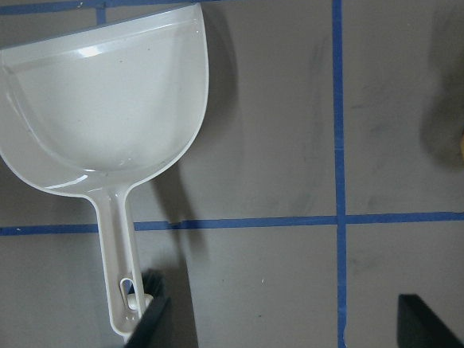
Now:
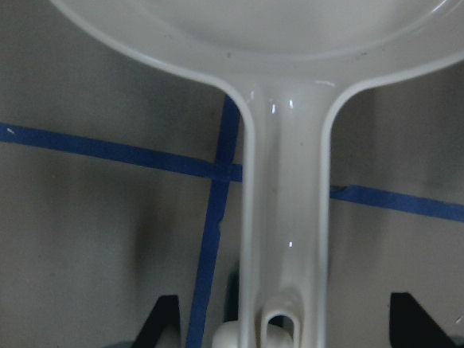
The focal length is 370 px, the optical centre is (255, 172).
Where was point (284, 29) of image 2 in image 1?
[129, 158]
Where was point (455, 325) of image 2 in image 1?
[258, 282]
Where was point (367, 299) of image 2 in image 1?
[208, 277]
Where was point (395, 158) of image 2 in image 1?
[197, 203]
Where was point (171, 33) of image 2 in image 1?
[80, 170]
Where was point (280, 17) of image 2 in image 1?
[126, 153]
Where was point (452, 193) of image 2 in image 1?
[230, 214]
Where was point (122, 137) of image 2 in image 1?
[69, 221]
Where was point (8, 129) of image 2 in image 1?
[17, 228]
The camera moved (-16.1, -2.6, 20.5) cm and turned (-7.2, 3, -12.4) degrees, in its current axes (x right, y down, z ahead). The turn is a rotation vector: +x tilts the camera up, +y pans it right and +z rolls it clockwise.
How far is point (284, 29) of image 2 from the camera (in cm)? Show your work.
In image 1: (129, 158)
Lens distortion: small
Without the rotation = (129, 158) rotated by (7.2, -3, 12.4) degrees = (116, 81)
Disparity in x = 116 - 284 = -168 px
Pixels from centre = 116 - 255 = -139 px
Depth = (focal length · move right - pixels from centre · move ahead) / disparity = (370 · (-16.1) - (-139) · 20.5) / (-168) = (-5957 - (-2849.5)) / (-168) = -3107.5 / (-168) = 18.5 cm
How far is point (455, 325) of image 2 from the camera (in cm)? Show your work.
In image 1: (258, 282)
Lens distortion: small
Without the rotation = (258, 282) rotated by (7.2, -3, 12.4) degrees = (221, 230)
Disparity in x = 221 - 455 = -234 px
Pixels from centre = 221 - 255 = -34 px
Depth = (focal length · move right - pixels from centre · move ahead) / disparity = (370 · (-16.1) - (-34) · 20.5) / (-234) = (-5957 - (-697)) / (-234) = -5260 / (-234) = 22.5 cm
